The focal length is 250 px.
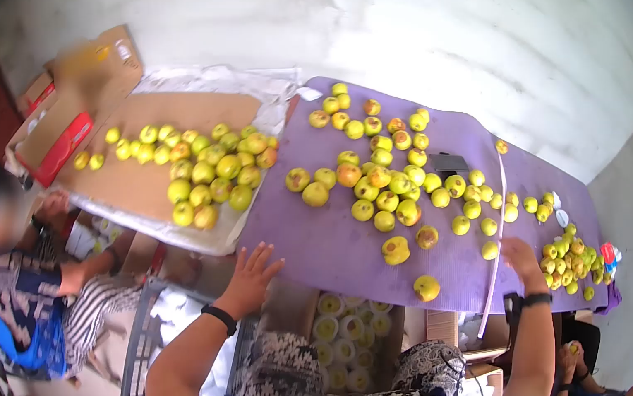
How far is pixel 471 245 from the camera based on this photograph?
0.647 metres

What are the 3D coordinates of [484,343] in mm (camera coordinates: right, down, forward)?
(699, 593, 748)

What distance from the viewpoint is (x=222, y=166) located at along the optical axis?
2.069 ft

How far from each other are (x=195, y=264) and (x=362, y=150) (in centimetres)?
75.3

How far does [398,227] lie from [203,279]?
0.753 metres

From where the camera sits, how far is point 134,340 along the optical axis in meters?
0.521

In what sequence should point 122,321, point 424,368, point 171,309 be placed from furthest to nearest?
point 122,321 > point 171,309 > point 424,368

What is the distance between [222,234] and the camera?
0.611 metres

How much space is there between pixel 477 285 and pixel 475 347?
446mm

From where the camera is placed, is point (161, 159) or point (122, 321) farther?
point (122, 321)

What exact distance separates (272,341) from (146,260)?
0.630 m

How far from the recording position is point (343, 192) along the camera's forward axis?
0.692m

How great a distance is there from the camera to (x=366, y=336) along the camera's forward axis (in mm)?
729

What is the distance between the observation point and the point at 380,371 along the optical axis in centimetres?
74.0

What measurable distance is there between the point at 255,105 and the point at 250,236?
52.6cm

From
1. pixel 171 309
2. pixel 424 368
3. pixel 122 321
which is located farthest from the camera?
pixel 122 321

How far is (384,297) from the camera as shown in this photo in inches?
22.09

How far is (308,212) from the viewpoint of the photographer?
0.662 m

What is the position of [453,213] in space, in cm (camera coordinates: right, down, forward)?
(42.0, 4.5, 69.9)

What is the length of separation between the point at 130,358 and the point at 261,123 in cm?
88.3

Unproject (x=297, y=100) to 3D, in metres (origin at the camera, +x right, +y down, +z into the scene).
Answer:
(-0.073, -0.371, 0.915)

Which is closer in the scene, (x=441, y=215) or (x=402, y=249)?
(x=402, y=249)
